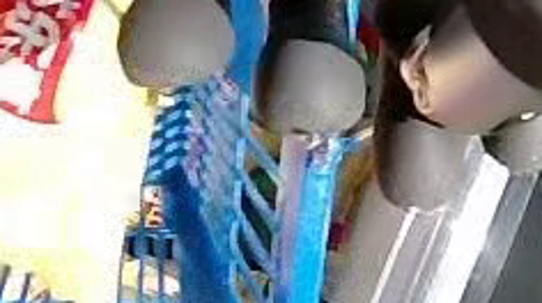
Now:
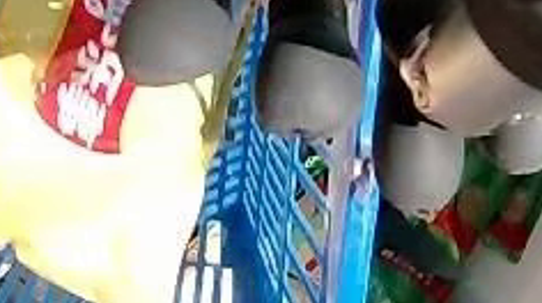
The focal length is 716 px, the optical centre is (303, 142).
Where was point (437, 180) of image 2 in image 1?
on the gripper
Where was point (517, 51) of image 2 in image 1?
on the gripper
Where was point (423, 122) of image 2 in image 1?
on the gripper
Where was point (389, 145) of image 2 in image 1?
on the gripper
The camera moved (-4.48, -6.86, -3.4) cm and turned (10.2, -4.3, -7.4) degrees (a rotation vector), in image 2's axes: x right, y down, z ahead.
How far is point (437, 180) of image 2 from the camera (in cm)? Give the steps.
In image 1: it moves with the camera, so can't triangulate
Estimated depth ≈ 12.6 cm
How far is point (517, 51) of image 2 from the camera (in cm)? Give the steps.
In image 1: it moves with the camera, so can't triangulate
Estimated depth ≈ 8.0 cm
